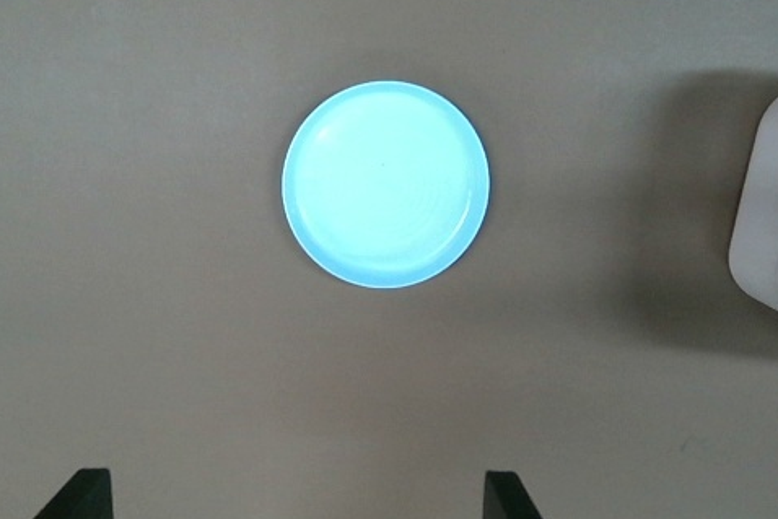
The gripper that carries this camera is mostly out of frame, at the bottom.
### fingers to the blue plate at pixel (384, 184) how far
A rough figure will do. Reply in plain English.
From the fingertips, the distance to the blue plate at pixel (384, 184) comes to 44 cm.

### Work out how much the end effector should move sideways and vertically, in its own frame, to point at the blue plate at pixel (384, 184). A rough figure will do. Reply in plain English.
In the tool frame, pointing the fingers straight at the blue plate at pixel (384, 184) calls for a shift of 5 cm to the right and 10 cm up.

